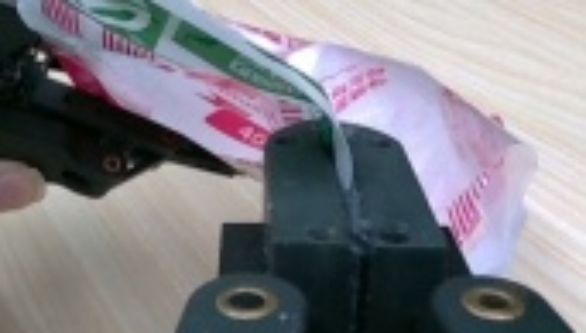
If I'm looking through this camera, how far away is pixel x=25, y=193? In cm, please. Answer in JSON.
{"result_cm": 22}

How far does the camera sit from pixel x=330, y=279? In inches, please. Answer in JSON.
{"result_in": 3}

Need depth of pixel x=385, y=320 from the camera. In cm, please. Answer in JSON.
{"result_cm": 8}

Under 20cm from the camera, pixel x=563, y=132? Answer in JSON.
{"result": false}

